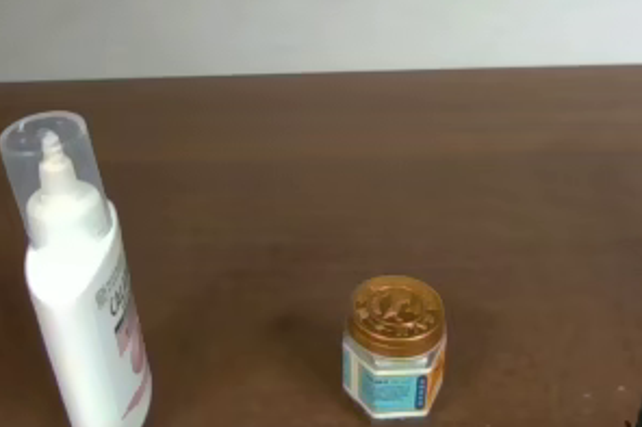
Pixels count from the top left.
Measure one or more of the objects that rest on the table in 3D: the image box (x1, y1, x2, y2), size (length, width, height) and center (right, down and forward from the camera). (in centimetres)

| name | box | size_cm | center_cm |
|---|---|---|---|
| small glass jar | [343, 275, 447, 418] | [3.9, 3.0, 5.3] | [3.0, 6.1, 30.5] |

